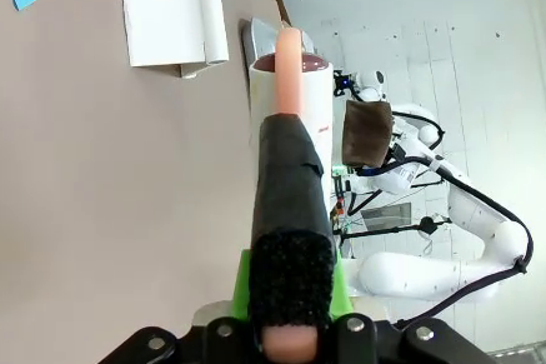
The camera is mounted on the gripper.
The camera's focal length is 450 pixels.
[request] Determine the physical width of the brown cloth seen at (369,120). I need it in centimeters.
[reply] 11 cm.
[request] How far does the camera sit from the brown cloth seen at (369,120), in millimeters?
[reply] 1053 mm.
